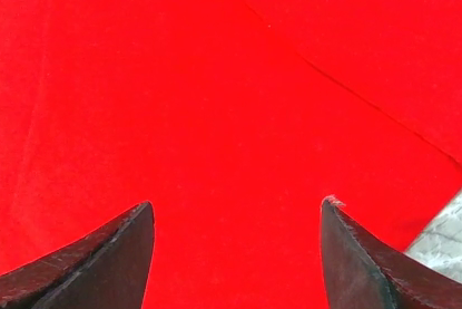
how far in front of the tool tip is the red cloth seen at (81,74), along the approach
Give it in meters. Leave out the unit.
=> 0.142
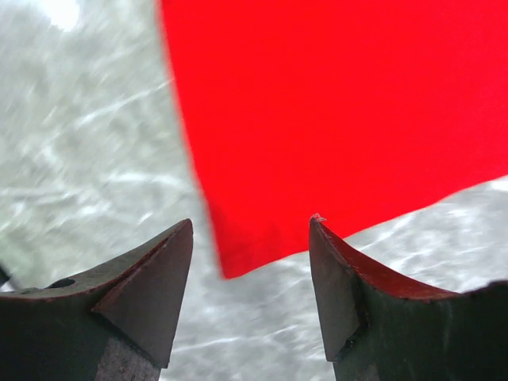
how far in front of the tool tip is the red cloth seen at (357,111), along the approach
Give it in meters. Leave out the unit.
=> 0.088
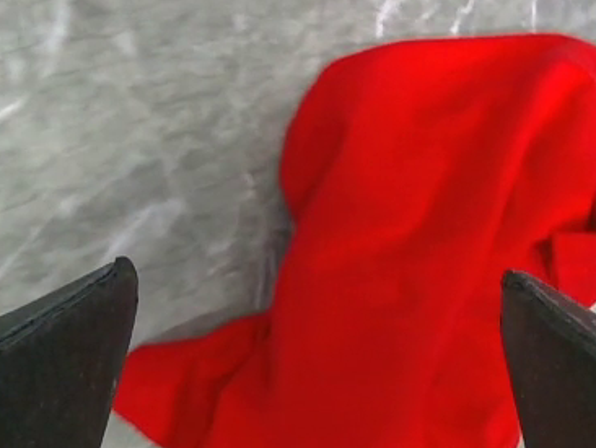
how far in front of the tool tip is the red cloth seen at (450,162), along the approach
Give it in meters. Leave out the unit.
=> 0.115
